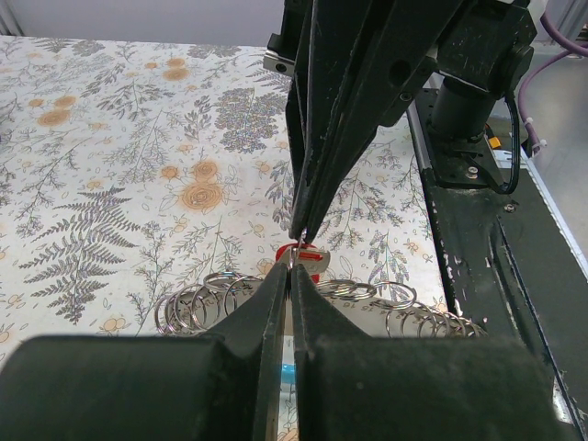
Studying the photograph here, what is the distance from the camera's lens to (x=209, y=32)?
2.096 feet

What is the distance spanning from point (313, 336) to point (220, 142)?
0.389 metres

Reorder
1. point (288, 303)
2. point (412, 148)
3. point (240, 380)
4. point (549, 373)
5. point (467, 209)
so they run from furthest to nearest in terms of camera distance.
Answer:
point (412, 148)
point (467, 209)
point (549, 373)
point (288, 303)
point (240, 380)

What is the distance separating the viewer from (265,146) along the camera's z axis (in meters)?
0.429

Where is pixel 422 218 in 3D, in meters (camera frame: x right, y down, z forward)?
(0.125, -0.007, 0.355)

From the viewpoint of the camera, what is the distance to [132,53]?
59.4 cm

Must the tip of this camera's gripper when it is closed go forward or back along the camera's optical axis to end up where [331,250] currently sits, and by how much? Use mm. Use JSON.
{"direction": "forward", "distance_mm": 179}

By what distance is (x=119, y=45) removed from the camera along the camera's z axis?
61.3cm

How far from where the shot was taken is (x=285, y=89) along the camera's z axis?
1.705ft

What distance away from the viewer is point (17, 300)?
0.291 m

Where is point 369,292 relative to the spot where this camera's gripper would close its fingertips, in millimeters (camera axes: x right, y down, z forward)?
(64, 37, 143)

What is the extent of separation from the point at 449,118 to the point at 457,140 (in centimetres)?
2.8

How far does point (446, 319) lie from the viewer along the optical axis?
276 millimetres

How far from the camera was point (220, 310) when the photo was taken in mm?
268

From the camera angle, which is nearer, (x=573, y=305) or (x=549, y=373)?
(x=549, y=373)

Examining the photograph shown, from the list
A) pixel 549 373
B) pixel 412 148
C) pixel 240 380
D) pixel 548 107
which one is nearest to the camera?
pixel 240 380

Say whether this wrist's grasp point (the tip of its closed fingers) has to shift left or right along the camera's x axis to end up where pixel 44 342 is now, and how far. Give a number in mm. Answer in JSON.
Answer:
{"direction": "left", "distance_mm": 20}

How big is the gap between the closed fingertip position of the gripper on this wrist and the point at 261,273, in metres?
0.166

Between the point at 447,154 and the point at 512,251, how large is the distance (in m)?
0.134

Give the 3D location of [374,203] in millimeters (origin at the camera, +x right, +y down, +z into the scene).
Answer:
(80, -22, 369)

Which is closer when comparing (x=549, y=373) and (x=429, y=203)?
(x=549, y=373)

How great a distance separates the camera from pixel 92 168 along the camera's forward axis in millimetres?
401

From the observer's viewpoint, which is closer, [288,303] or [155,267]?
[288,303]

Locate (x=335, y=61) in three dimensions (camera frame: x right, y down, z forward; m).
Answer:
(0.014, -0.058, 0.126)

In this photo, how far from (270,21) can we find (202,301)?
54.4 centimetres

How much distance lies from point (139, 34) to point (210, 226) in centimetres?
51.1

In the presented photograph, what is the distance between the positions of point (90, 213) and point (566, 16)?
74.6cm
